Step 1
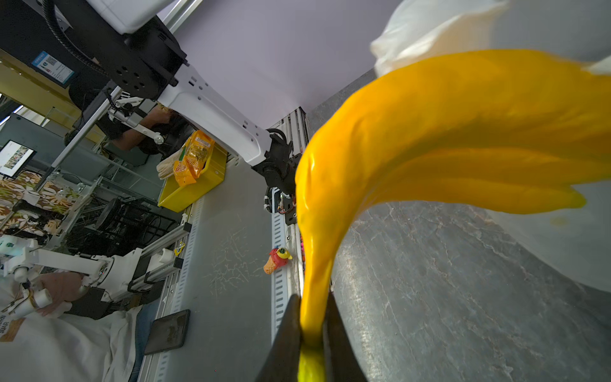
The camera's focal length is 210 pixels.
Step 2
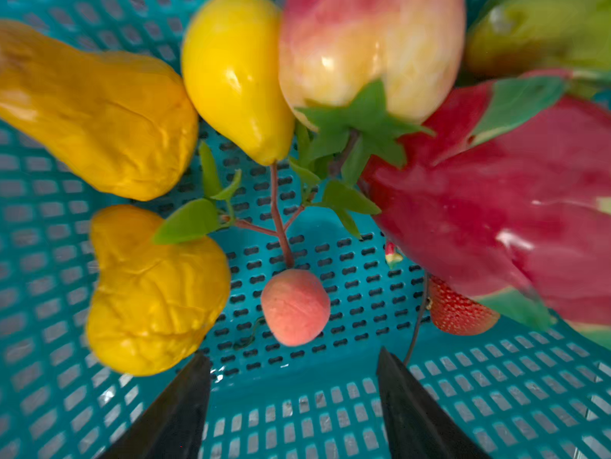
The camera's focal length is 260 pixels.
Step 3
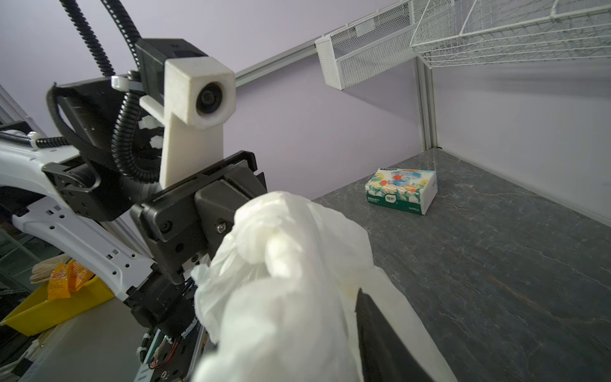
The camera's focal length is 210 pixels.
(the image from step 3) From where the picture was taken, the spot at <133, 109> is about 14.2 centimeters away.
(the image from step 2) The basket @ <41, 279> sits 11.2 centimeters from the camera.
